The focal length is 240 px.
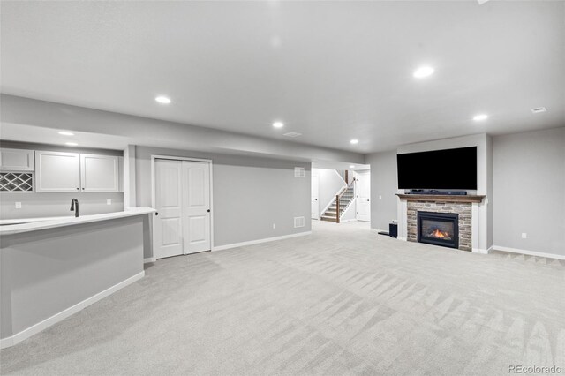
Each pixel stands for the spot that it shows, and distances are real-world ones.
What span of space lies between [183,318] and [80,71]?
2.77 meters

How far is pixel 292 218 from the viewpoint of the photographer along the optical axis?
7086 millimetres

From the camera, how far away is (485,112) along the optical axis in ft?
12.4

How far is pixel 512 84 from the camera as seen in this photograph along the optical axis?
277cm

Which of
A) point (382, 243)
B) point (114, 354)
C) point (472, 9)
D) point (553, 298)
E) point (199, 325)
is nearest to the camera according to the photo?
point (472, 9)

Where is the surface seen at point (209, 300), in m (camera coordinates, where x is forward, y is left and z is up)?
(3.06, 0.93, -1.43)

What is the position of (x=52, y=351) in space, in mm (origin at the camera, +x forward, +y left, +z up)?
(2123, 2028, -1444)

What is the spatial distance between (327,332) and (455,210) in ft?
16.3

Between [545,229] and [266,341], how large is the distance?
6.15 meters

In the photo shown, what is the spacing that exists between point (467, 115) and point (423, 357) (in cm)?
372

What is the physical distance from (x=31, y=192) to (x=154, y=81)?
3.77m

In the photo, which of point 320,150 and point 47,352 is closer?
point 47,352

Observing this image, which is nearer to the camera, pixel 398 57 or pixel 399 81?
pixel 398 57

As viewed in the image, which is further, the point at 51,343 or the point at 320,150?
the point at 320,150

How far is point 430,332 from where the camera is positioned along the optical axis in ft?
7.74

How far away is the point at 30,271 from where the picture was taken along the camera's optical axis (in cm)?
241

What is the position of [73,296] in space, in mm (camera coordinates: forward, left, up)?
(2797, 2425, -1256)

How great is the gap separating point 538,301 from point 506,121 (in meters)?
3.01

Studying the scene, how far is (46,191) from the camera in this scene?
14.3 feet

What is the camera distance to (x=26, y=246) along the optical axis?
94.5 inches

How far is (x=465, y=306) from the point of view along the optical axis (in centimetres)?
286

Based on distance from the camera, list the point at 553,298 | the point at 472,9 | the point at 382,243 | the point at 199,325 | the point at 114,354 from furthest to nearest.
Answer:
the point at 382,243 → the point at 553,298 → the point at 199,325 → the point at 114,354 → the point at 472,9

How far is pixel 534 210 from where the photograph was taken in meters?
5.02
